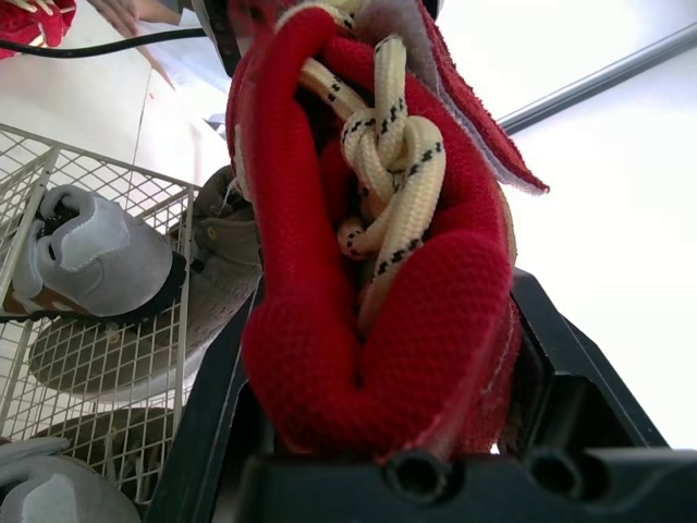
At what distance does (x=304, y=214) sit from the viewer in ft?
0.212

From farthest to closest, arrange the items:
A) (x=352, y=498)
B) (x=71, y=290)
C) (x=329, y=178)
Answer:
(x=71, y=290) → (x=329, y=178) → (x=352, y=498)

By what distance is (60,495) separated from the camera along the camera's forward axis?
148 mm

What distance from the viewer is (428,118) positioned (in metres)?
0.068

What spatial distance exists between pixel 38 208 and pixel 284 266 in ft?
0.752

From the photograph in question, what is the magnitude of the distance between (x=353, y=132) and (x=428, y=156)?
1.4cm

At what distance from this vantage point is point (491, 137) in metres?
0.078

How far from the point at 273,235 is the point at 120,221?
0.603 ft

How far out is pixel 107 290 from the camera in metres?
0.210

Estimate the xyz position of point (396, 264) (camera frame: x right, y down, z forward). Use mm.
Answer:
(7, 0, 61)

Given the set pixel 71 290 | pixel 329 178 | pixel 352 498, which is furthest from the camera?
pixel 71 290

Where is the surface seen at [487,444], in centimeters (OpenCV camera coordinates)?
(2.1, 2.8, 6.6)

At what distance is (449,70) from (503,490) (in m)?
0.067

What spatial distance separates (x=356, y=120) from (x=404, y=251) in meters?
0.024

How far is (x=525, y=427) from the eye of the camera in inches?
2.60

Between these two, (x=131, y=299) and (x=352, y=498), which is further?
(x=131, y=299)

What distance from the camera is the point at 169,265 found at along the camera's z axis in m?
0.236

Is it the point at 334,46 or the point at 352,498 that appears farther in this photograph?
the point at 334,46

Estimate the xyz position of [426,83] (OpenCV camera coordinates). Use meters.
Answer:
(0.014, -0.031, 0.075)

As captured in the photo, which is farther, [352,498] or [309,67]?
[309,67]

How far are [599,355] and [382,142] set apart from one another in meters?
0.047

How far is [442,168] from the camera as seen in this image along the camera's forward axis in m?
0.063

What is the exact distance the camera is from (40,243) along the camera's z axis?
0.210 m
